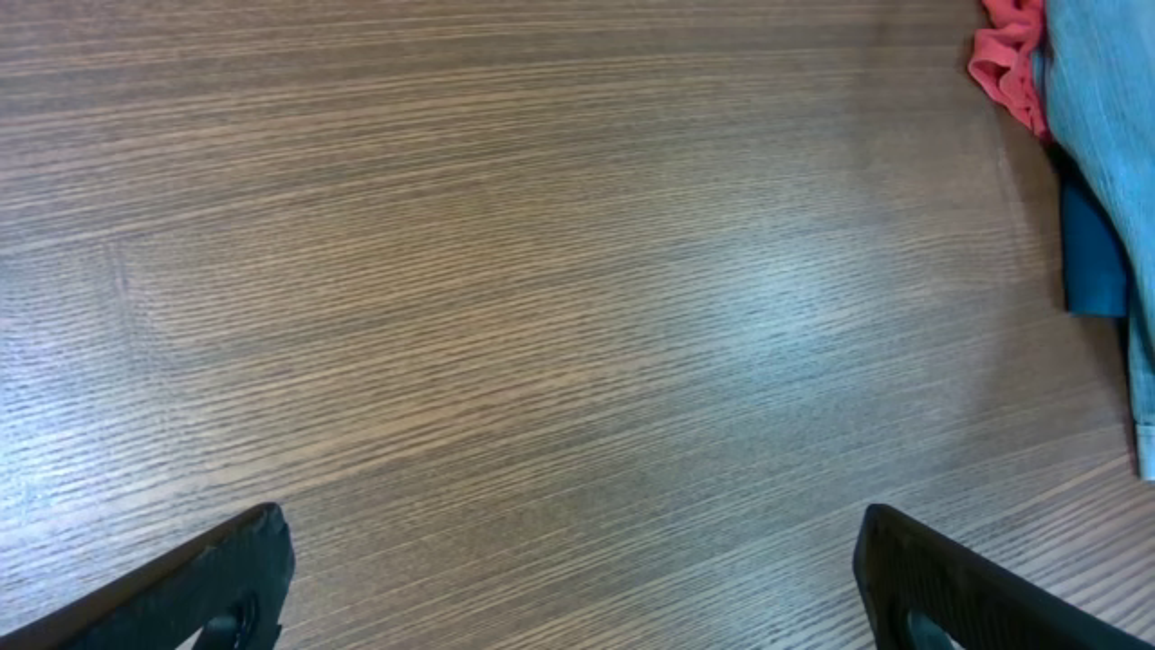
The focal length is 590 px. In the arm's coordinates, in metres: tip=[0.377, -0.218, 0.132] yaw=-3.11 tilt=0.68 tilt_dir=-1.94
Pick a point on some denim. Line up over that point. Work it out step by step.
Denim: pixel (1101, 29)
Where the gripper would land: (465, 467)
Offset right in the image: about 0.335 m
Offset up in the image: about 0.239 m
Image right, in the arm's axes = (cos(yaw), sin(yaw)) = (cos(-3.11), sin(-3.11)) = (-1.000, -0.032)
Image up, in the arm's axes = (-sin(yaw), cos(yaw)) = (0.032, -1.000)
Move = offset right * image right + offset up * image up = 0.335 * (-1.000, -0.032) + 0.239 * (0.032, -1.000) = (-0.327, -0.250) m
Target = tip + move = (0.377, -0.218) + (-0.327, -0.250) = (0.050, -0.468) m
Distance to move = sqrt((-0.327)^2 + (-0.250)^2) = 0.412 m
Lined up already (within 0.02 m)? 0.412 >= 0.02, so no
